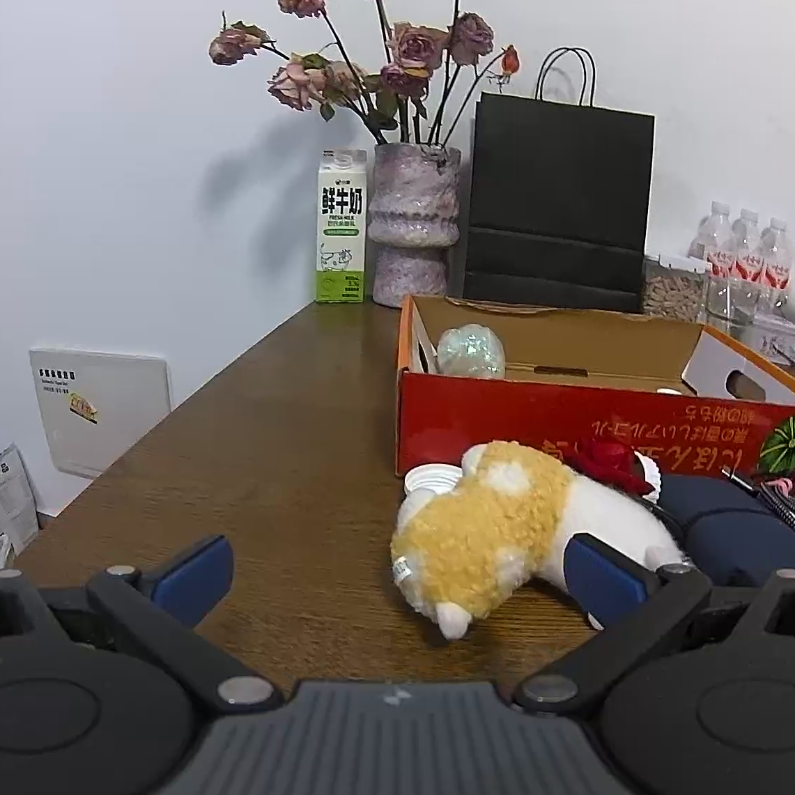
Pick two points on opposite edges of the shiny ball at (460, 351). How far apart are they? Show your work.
Real span ≈ 6.1 cm
Edges: (435, 351), (504, 351)
Span in the image = 504 - 435 = 69 px
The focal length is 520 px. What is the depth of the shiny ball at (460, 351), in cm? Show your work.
Depth = focal length × real span / span in the image = 520 × 6.1 / 69 = 46.0 cm
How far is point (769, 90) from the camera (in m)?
0.599
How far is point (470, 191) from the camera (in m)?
0.749
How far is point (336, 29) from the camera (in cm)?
69.3
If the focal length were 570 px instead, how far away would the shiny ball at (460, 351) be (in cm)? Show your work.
Depth = focal length × real span / span in the image = 570 × 6.1 / 69 = 50.4 cm
